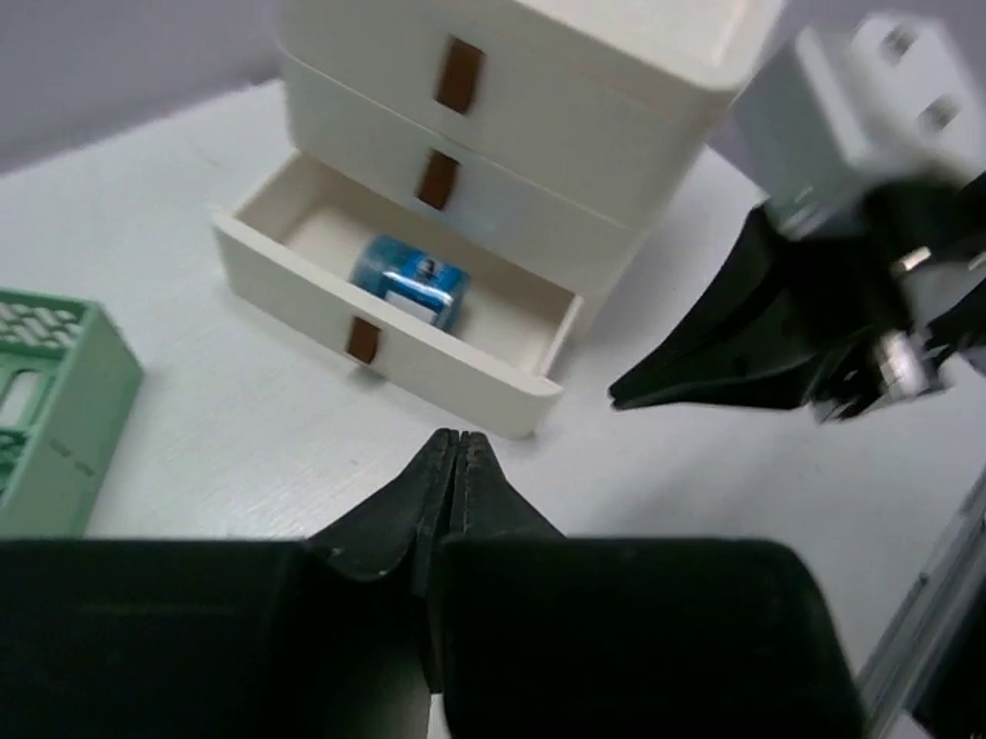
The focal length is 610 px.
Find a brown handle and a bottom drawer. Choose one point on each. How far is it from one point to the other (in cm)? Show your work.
Brown handle: pixel (464, 60), depth ~ 32.0 cm
Bottom drawer: pixel (324, 242), depth ~ 49.8 cm
Gap across the image ~ 13.4 cm
Depth gap = 49.8 - 32.0 = 17.8 cm
Straight-line distance = sqrt(gap across the image**2 + depth gap**2) = sqrt(13.4**2 + 17.8**2) = 22.3 cm
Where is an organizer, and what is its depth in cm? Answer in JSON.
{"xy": [512, 137], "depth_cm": 34.9}
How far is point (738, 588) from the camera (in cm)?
3.2
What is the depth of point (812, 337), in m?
0.181
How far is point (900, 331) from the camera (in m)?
0.168
